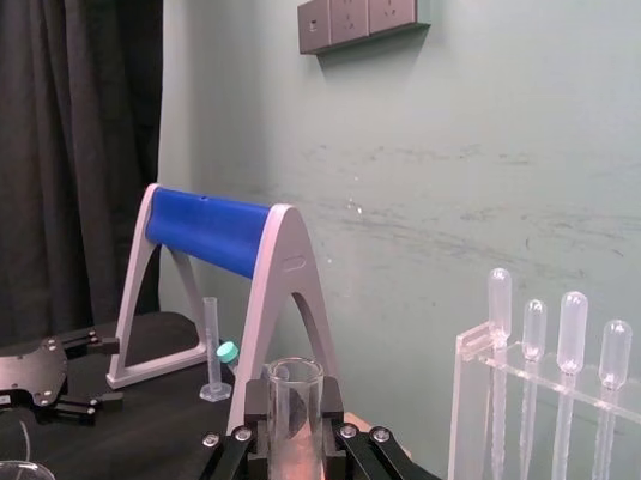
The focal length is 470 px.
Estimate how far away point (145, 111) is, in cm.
122.6
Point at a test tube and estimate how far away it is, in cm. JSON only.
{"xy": [215, 390], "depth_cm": 61.9}
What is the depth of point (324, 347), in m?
0.468
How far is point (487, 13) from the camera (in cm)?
61.7
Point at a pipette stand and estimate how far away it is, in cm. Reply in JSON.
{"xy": [260, 243], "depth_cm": 42.5}
